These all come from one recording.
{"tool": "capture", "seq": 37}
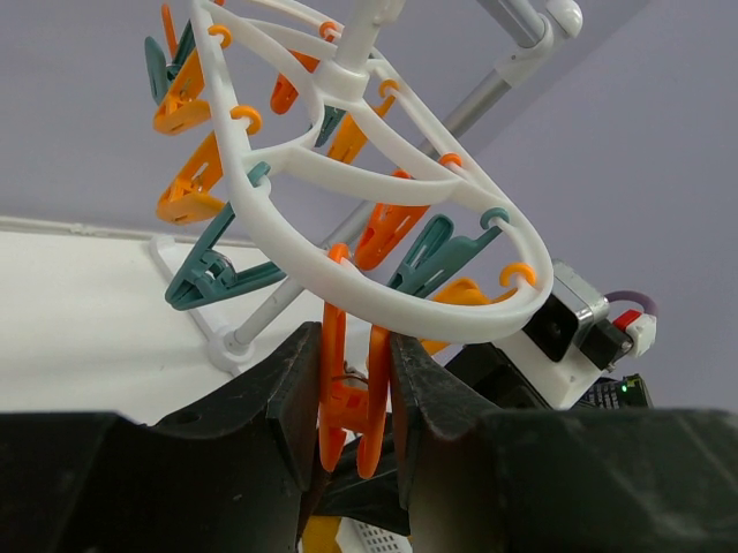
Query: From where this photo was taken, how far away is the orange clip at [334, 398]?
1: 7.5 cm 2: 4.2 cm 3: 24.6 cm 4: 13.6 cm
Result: 4: 13.6 cm
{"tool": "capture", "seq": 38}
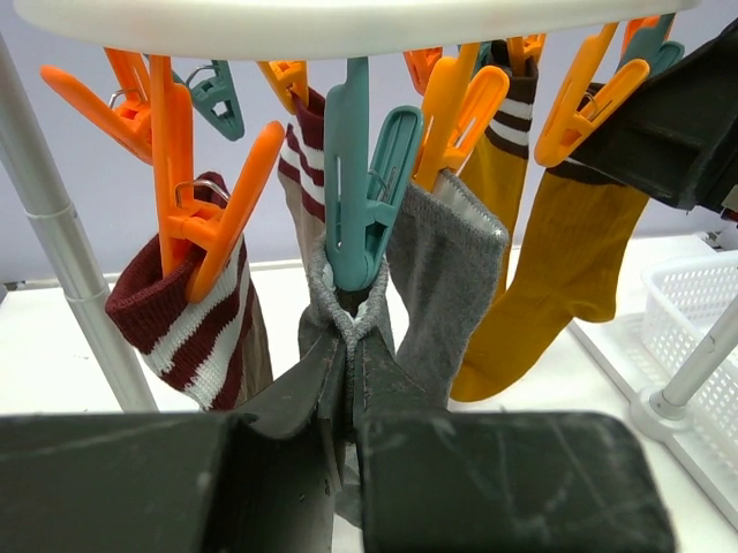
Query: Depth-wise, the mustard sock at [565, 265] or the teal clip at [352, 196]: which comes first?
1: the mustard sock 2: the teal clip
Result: 2: the teal clip
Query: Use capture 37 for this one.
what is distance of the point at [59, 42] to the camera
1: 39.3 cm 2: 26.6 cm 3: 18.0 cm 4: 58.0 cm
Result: 1: 39.3 cm
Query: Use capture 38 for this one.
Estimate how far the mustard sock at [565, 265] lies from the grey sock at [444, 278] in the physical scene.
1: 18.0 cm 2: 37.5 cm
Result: 1: 18.0 cm
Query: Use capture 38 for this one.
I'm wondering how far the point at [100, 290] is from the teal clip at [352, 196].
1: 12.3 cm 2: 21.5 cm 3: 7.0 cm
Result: 2: 21.5 cm
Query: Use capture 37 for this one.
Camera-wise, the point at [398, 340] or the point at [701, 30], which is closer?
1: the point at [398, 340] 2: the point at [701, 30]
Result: 1: the point at [398, 340]
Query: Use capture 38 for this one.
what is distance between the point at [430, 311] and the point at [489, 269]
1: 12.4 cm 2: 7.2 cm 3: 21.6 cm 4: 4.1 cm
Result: 4: 4.1 cm
